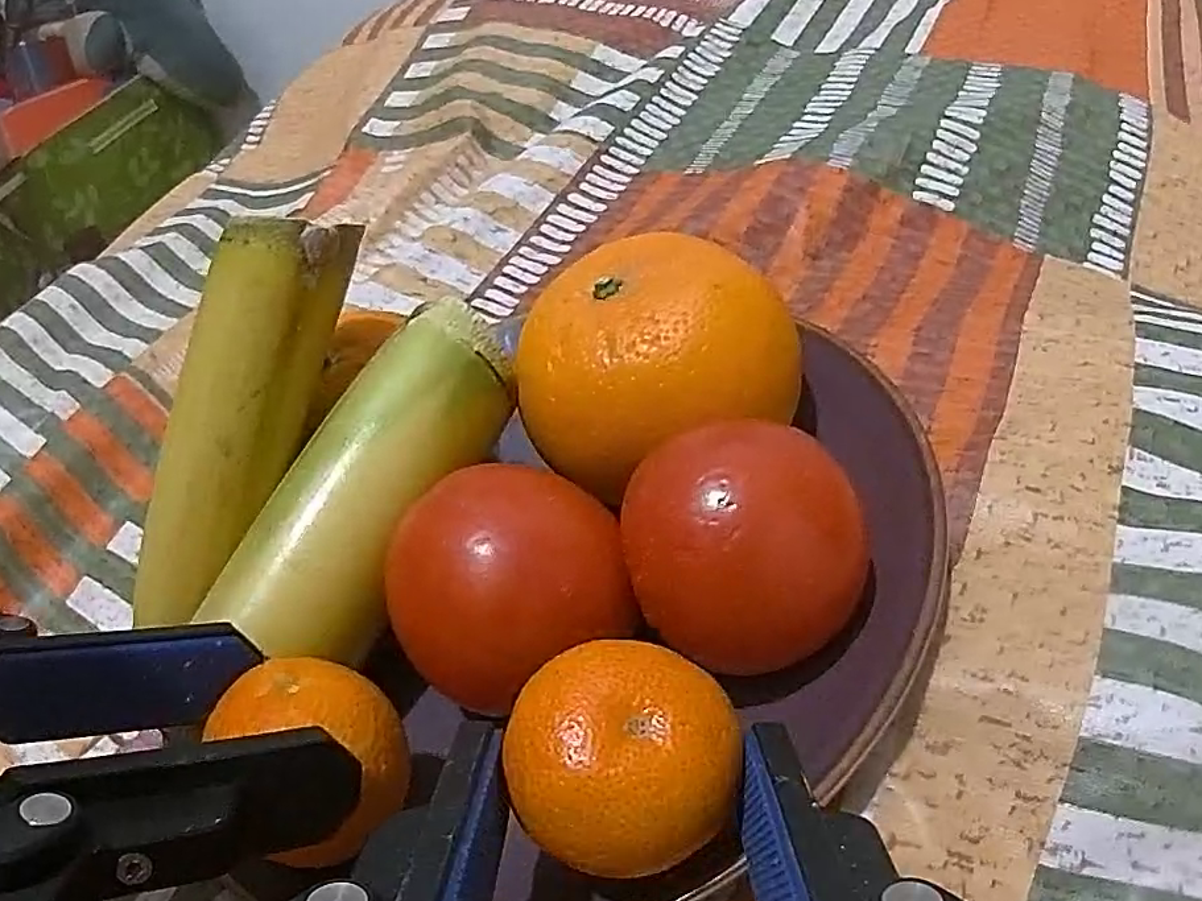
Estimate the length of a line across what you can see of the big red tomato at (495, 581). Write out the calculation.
Physical span ~ 4.6 cm
Edges: (399, 640), (610, 513)
Apparent span = sqrt((610 - 399)**2 + (640 - 513)**2) = 246 px
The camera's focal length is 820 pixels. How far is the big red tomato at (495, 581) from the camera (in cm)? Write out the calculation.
Depth = focal length * physical span / apparent span = 820 * 4.6 / 246 = 15.3 cm
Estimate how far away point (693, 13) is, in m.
0.390
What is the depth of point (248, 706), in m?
0.124
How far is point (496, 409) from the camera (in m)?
0.176
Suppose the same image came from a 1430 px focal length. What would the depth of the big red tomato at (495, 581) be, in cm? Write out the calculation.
Depth = focal length * physical span / apparent span = 1430 * 4.6 / 246 = 26.7 cm
